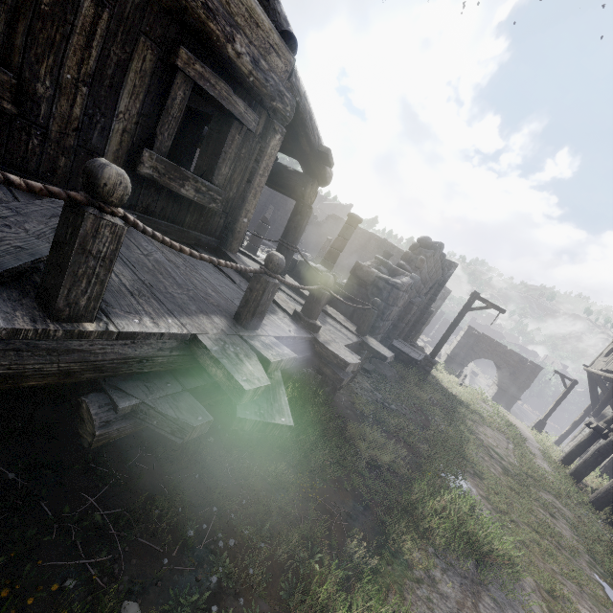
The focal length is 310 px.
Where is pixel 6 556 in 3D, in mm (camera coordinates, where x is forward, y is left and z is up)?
(2182, 2137, -1783)

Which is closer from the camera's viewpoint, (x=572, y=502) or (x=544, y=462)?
(x=572, y=502)

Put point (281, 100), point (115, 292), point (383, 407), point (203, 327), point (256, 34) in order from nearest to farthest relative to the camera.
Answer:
point (115, 292), point (203, 327), point (256, 34), point (281, 100), point (383, 407)

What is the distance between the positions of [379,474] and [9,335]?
5.79m

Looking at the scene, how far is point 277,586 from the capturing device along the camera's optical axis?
2979 mm

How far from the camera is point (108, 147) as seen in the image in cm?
323

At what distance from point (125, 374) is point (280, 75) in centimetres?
453

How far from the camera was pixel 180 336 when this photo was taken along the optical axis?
210 cm

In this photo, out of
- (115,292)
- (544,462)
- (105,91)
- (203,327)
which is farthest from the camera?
(544,462)

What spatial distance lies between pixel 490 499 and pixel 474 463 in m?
1.50

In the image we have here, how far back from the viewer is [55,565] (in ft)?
7.54

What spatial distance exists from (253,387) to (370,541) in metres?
3.51

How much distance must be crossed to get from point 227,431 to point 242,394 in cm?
297

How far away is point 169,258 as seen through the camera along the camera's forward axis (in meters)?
3.46

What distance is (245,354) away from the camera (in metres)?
2.40

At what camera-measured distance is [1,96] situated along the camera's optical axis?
8.04ft

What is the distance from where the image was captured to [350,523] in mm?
4180

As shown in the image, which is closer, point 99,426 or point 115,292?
point 99,426

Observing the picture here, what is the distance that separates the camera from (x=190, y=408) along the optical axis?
216cm

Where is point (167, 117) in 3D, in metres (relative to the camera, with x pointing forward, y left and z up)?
(3.47, 1.58, 2.14)

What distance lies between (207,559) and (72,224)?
311cm

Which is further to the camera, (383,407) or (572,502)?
(572,502)

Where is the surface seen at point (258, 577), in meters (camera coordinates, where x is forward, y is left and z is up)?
(2.89, 0.46, -2.55)
